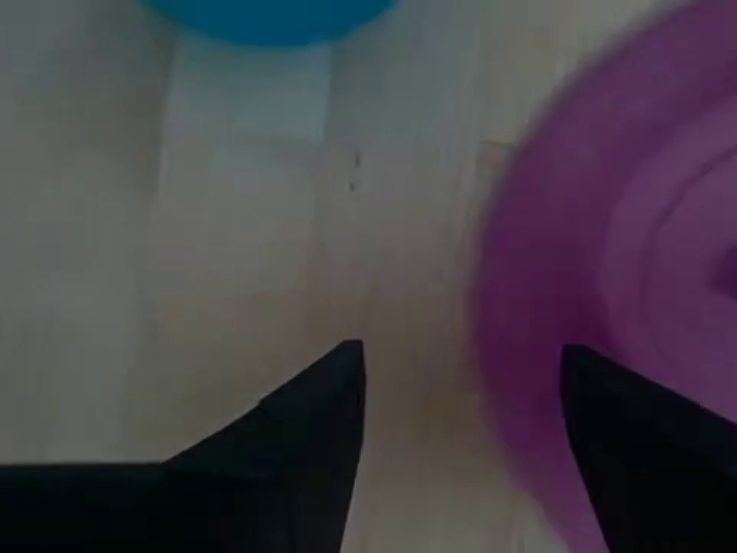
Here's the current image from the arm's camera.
Q1. From this vantage point, how far off is the point at (109, 68)?
A. 14.5 cm B. 30.9 cm C. 6.8 cm D. 3.2 cm
A1. A.

Q2. How far is it from the point at (112, 128) over to the point at (254, 380)?
A. 2.7 cm B. 3.8 cm C. 8.0 cm D. 5.5 cm
A2. C.

Q3. Can you tell if the point at (254, 380) is more than 30 cm away from the camera?
A. No B. Yes
A3. A.

Q4. What depth would a depth sensor at the camera report for the point at (122, 447)?
A. 13.1 cm B. 31.1 cm C. 20.2 cm D. 47.9 cm
A4. A.

Q5. Quick one: depth of the point at (45, 444)?
A. 38.4 cm B. 22.4 cm C. 13.1 cm D. 65.9 cm
A5. C.

Q6. What's the range from the camera to the point at (112, 128)?
A. 7.4 cm B. 14.3 cm C. 27.5 cm D. 52.9 cm
A6. B.

Q7. i need the depth for the point at (45, 105)
A. 14.3 cm B. 8.3 cm
A7. A.

